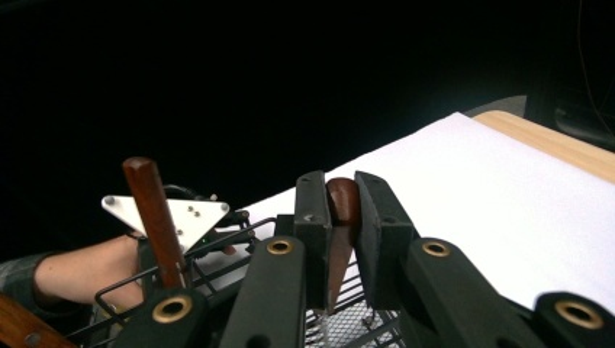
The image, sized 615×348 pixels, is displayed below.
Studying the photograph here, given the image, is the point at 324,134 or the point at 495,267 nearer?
the point at 495,267

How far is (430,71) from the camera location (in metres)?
1.11

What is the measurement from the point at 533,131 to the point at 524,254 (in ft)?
0.82

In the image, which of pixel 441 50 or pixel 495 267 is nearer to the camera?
pixel 495 267

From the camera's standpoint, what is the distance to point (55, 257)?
30.7 cm

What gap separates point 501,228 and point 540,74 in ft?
4.14

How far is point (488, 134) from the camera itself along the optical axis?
44.7cm

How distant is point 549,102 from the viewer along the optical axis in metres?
1.28

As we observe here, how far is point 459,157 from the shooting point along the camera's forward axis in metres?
0.42

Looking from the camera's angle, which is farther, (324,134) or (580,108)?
(580,108)

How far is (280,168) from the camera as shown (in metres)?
1.10

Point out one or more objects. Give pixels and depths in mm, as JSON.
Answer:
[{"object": "wooden handle", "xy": [343, 210], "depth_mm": 96}]

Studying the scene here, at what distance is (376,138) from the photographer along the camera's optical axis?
3.845ft

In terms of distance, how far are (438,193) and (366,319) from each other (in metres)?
0.18

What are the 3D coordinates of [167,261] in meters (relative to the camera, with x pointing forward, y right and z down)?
(0.164, -0.073, 0.046)

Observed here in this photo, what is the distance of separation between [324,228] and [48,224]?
1186 millimetres

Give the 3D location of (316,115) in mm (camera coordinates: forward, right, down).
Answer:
(1038, 35, -196)

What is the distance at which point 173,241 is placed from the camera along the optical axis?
0.533 feet
